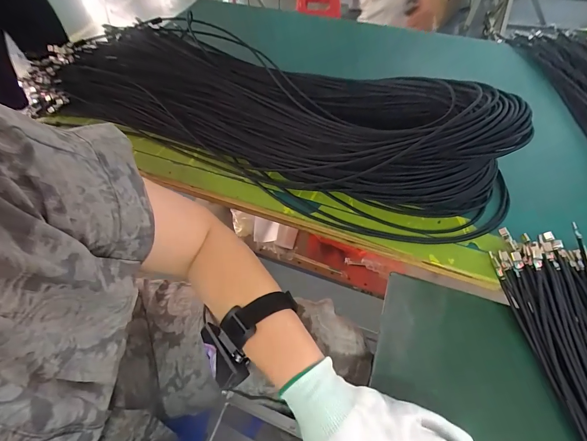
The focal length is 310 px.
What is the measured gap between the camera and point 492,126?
1.131ft

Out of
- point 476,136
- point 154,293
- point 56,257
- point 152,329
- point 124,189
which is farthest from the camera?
point 154,293

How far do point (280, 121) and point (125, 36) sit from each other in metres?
0.404

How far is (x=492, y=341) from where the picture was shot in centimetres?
33.8

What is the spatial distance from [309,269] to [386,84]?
1.511 feet

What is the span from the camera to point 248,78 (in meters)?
0.539

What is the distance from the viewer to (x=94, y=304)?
0.246m

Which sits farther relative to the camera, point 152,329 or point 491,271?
point 152,329

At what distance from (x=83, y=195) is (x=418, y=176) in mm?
344

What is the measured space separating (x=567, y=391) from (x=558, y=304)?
87 mm

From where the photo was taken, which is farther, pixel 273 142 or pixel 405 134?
pixel 273 142

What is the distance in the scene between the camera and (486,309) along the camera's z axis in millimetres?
356

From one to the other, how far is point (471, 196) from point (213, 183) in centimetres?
36.5

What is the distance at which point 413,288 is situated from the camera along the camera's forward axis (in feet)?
1.218

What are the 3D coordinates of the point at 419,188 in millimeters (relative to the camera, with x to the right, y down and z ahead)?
(160, -41, 389)

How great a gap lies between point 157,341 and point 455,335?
14.74 inches

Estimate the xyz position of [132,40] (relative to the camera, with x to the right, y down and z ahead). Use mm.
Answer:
(-315, -352, 598)

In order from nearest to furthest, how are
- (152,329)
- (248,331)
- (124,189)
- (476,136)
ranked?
(124,189)
(248,331)
(476,136)
(152,329)

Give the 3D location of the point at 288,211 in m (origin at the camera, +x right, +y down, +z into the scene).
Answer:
(-0.008, -0.012, 0.424)

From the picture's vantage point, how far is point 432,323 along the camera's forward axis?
0.347 metres

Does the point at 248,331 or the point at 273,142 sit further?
the point at 273,142

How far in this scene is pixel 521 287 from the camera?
350mm

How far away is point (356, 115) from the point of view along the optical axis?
18.76 inches
